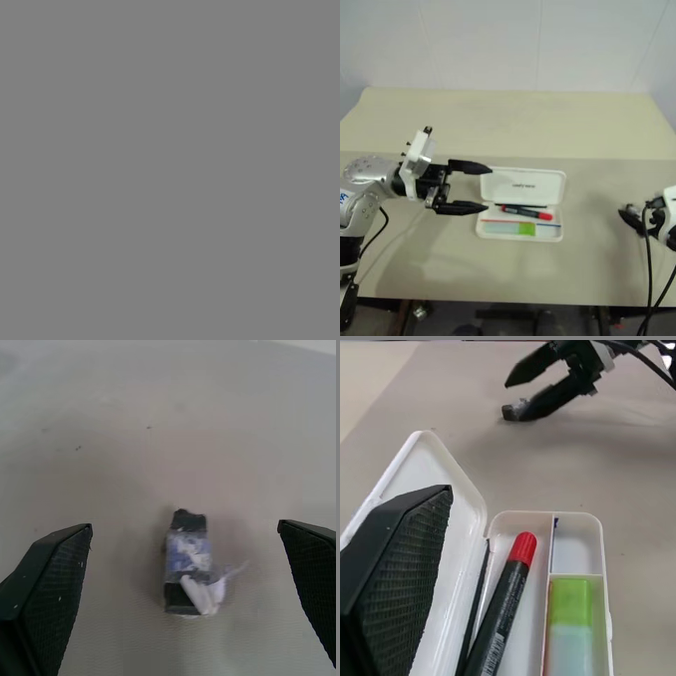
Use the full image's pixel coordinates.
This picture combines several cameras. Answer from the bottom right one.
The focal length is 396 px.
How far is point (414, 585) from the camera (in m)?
0.077
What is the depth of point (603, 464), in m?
0.385
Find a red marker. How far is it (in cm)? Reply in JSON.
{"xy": [496, 619], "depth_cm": 23.2}
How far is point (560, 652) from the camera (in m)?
0.225
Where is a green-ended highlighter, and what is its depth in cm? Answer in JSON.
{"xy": [568, 644], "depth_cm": 22.8}
